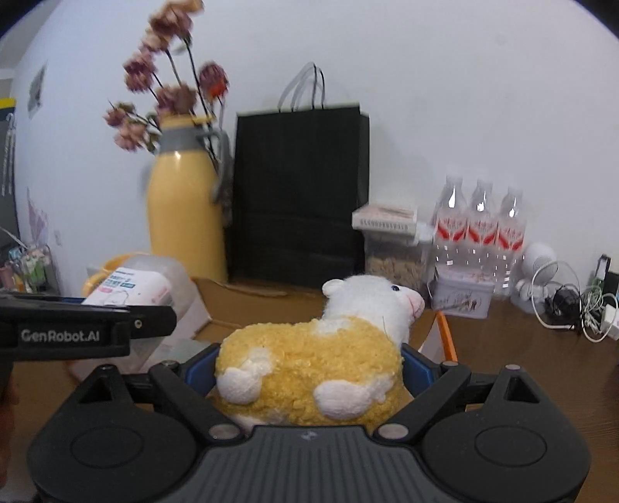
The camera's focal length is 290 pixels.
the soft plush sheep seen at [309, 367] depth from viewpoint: 10 centimetres
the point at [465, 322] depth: 41 centimetres
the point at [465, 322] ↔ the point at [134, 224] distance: 97 centimetres
